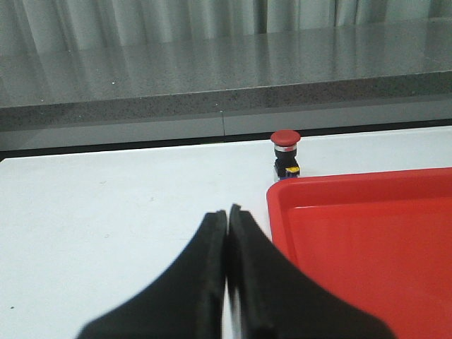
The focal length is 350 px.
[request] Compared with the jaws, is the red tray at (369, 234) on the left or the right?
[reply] right
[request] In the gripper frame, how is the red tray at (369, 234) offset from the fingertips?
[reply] 15.6 cm to the right; 13.8 cm down; 22.1 cm forward
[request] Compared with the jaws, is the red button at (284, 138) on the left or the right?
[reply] right
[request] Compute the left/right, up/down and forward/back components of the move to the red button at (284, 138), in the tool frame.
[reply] 8.0 cm to the right; 6.3 cm down; 32.5 cm forward
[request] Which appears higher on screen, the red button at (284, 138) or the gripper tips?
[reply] the red button at (284, 138)
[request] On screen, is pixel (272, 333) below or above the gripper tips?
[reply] below
